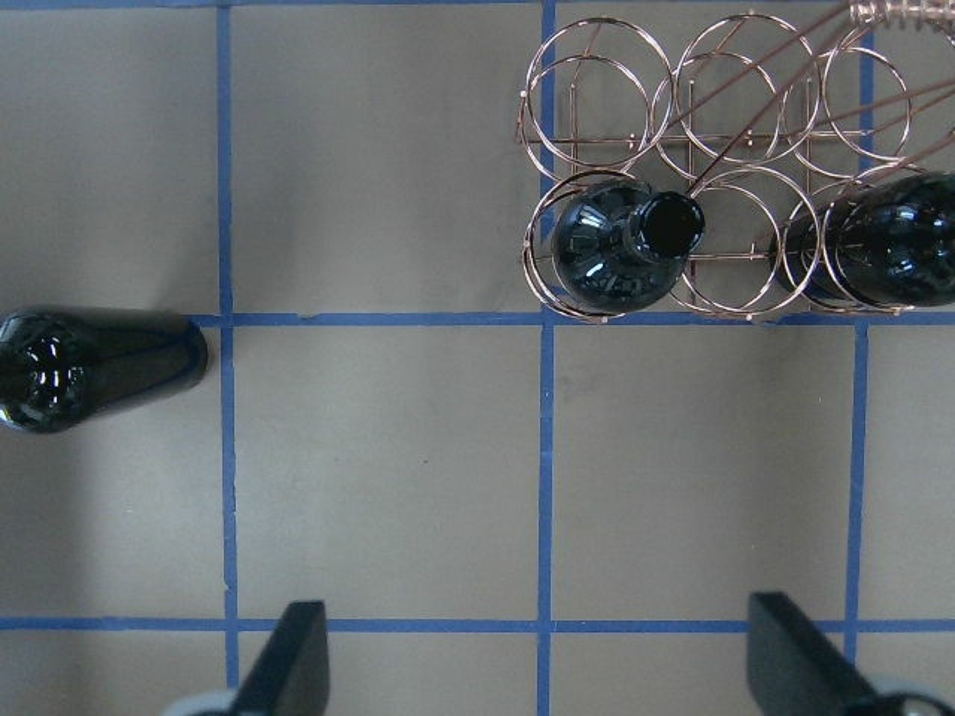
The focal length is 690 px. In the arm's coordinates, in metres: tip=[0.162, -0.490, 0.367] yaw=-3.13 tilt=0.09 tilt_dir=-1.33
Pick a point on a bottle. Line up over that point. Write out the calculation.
Bottle: at (75, 364)
Spot straight below the gripper: (508, 431)
Gap right in the picture ~ -0.236 m
Gap up in the picture ~ 0.058 m
Picture right, in the arm's axes = (cos(yaw), sin(yaw)) = (cos(-3.13), sin(-3.13)) = (-1.000, -0.012)
Picture up, in the arm's axes = (-sin(yaw), cos(yaw)) = (0.012, -1.000)
Move = gap right * picture right + gap up * picture up = -0.236 * (-1.000, -0.012) + 0.058 * (0.012, -1.000) = (0.237, -0.055) m
Target = tip + move = (0.162, -0.490) + (0.237, -0.055) = (0.399, -0.545) m
Distance to move = sqrt(0.237**2 + (-0.055)**2) = 0.243 m
Lined up to begin with (within 0.02 m)? 0.243 >= 0.02, so no
